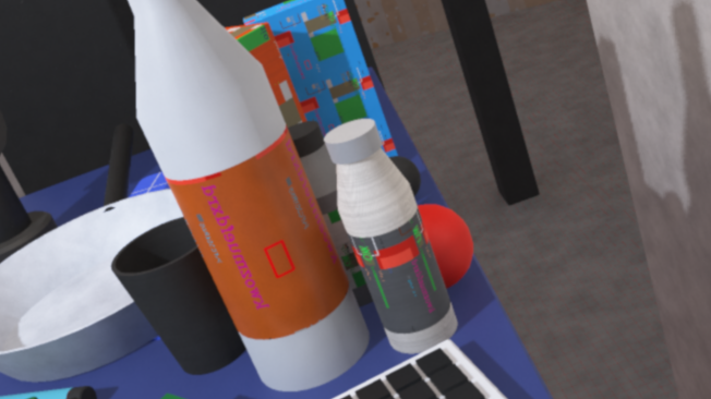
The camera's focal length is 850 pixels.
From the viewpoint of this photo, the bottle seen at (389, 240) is 19 inches away.
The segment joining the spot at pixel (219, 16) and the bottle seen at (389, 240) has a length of 28 inches.
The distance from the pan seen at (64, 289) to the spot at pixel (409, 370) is 16 inches.
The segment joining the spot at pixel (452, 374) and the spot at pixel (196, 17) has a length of 9 inches.
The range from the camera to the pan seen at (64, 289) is 30 inches.
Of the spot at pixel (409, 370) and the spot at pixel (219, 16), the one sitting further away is the spot at pixel (219, 16).
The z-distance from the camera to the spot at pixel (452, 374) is 18 inches.
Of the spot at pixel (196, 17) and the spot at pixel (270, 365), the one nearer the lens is the spot at pixel (196, 17).
